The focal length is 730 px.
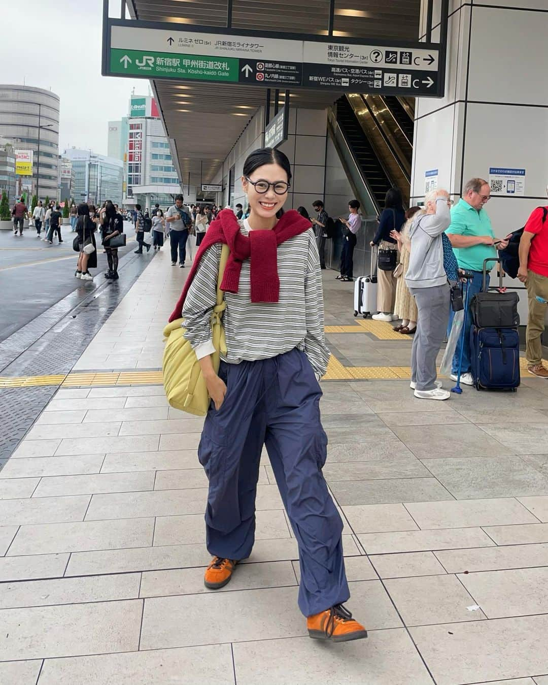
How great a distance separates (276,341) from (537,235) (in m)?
4.96

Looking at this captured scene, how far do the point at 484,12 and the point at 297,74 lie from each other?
7.46 ft

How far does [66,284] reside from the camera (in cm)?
1520

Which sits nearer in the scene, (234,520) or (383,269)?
(234,520)

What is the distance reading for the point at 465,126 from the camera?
8367 millimetres

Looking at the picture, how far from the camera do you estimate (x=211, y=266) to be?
2699 mm

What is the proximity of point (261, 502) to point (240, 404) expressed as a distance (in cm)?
128

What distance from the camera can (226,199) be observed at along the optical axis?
38.2m

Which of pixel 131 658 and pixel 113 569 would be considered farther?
pixel 113 569

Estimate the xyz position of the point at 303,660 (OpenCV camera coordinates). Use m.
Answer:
(0.10, 1.08, 2.47)

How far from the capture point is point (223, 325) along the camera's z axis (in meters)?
2.80

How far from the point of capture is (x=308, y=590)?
2555 millimetres

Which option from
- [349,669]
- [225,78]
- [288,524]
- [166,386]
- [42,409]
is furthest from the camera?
[225,78]

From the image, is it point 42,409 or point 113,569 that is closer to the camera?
point 113,569

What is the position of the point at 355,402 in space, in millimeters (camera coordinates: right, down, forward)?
(673, 496, 5965)

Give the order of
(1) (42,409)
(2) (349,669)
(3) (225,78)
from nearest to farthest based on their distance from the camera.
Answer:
(2) (349,669) → (1) (42,409) → (3) (225,78)

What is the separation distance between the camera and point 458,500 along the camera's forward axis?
3.91 metres

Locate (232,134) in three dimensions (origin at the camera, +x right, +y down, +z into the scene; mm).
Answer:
(-1636, -8112, 28406)

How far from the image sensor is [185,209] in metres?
19.3

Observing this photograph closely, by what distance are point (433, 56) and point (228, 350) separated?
7214 mm

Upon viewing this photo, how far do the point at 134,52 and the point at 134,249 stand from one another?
21189mm

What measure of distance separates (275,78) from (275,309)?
6949mm

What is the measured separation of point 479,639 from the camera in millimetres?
2594
